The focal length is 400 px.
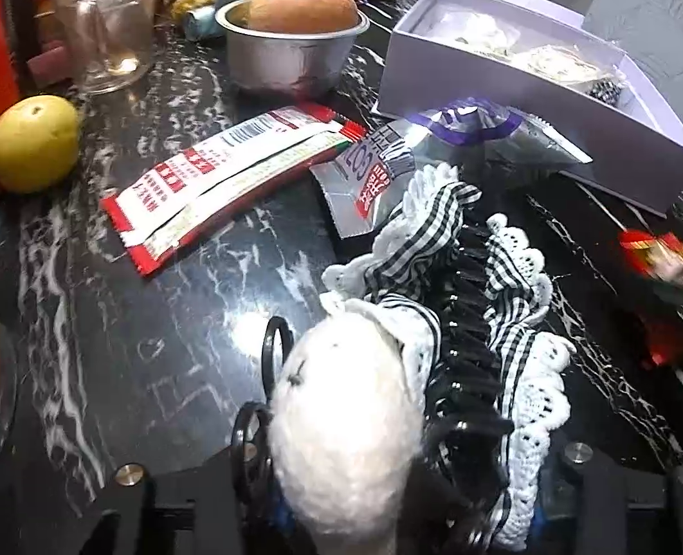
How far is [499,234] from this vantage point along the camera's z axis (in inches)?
5.06

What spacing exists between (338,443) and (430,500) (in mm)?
28

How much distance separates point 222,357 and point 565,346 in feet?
0.373

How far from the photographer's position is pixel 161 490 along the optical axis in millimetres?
76

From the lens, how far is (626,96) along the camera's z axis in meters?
0.281

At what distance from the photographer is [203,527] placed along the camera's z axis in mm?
61

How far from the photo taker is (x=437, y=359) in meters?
0.096

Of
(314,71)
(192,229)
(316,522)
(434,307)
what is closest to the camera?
(316,522)

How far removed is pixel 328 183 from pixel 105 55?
0.702 ft

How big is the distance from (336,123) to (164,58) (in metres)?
0.195

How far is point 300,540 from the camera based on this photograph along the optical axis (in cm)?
10.2

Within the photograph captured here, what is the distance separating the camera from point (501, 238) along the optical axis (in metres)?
0.127

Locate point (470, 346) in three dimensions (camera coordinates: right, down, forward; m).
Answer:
(0.033, 0.018, 0.097)

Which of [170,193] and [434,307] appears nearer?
[434,307]

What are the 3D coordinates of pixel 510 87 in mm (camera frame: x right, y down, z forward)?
(92, -109, 190)

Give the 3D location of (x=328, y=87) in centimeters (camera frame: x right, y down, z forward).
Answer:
(-1.2, -12.3, 23.6)

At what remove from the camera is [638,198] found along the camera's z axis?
20.9 centimetres

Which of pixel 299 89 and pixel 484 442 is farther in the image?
pixel 299 89

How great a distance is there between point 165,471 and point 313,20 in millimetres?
224

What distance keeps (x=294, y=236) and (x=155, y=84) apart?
19.2 centimetres

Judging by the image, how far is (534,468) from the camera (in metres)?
0.076

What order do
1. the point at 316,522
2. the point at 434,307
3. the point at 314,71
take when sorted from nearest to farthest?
the point at 316,522 < the point at 434,307 < the point at 314,71

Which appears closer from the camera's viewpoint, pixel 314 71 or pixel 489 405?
pixel 489 405
